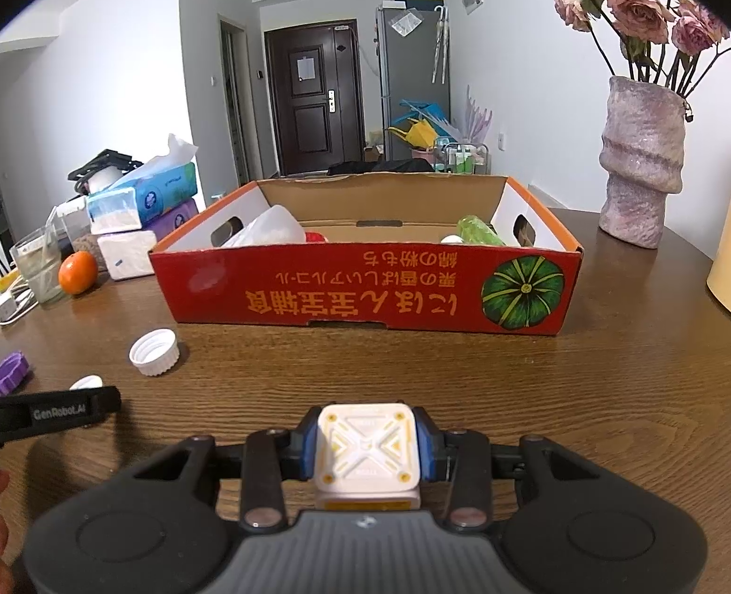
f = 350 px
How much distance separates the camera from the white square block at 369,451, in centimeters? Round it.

10 cm

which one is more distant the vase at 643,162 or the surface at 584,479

the vase at 643,162

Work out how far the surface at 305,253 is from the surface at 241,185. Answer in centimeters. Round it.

359 cm

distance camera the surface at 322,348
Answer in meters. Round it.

0.25 m

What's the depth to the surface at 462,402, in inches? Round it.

8 in

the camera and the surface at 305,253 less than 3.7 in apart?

no

